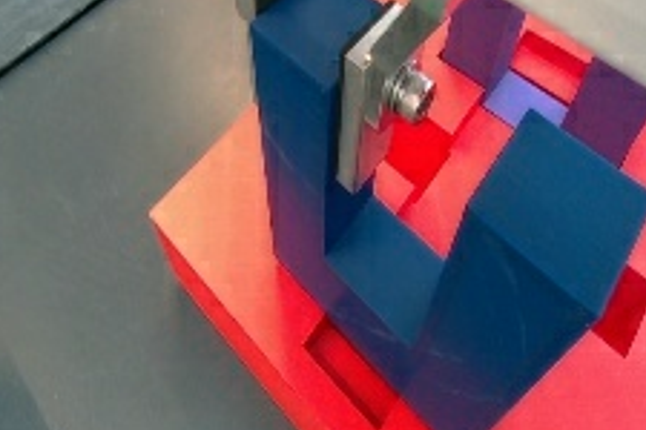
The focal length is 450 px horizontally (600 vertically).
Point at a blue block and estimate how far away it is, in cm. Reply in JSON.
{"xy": [544, 247], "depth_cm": 9.4}
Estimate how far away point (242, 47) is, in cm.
35.7
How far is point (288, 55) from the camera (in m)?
0.12
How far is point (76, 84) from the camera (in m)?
0.35
